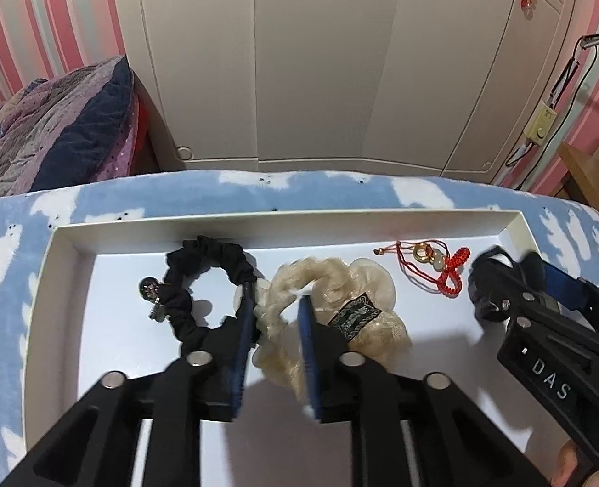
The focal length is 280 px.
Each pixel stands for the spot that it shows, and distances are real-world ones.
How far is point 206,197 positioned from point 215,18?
0.714 meters

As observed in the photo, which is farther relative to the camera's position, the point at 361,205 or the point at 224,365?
the point at 361,205

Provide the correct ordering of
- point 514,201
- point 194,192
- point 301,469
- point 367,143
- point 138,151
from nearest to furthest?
point 301,469
point 194,192
point 514,201
point 138,151
point 367,143

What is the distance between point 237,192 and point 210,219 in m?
0.059

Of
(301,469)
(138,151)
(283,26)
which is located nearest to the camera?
(301,469)

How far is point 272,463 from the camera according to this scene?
10.9cm

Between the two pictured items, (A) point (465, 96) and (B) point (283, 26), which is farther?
(A) point (465, 96)

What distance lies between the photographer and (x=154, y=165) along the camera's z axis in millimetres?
950

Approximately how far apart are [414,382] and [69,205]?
0.247 meters

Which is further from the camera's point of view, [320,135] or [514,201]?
[320,135]

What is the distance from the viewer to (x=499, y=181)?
953 mm

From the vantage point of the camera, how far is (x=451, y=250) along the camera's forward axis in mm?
183

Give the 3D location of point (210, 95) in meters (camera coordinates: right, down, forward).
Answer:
(-0.276, -0.472, 0.786)

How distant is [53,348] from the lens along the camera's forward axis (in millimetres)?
108

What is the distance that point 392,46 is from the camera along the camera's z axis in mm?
637

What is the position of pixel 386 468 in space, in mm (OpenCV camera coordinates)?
(19, 46, 43)

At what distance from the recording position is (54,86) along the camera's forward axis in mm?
684

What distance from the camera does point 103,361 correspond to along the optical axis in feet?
0.397

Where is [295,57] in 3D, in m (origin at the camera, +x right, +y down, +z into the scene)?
(0.000, -0.528, 0.685)

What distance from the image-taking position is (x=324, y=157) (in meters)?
1.014

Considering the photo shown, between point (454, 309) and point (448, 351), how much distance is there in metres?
0.028

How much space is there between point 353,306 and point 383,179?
12.0 centimetres

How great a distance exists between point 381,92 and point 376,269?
2.680ft
